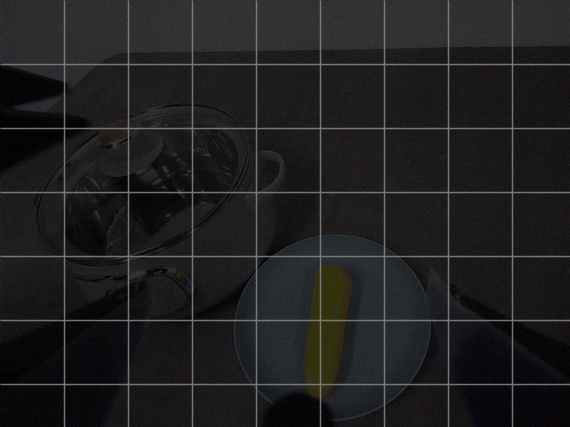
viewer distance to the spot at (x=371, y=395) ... 14.4 in.
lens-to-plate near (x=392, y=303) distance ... 16.6 in.
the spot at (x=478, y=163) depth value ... 20.7 in.
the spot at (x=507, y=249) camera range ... 17.3 in.
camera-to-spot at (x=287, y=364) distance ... 15.9 in.
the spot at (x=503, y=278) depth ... 16.4 in.
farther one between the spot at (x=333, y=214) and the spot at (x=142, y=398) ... The spot at (x=333, y=214).
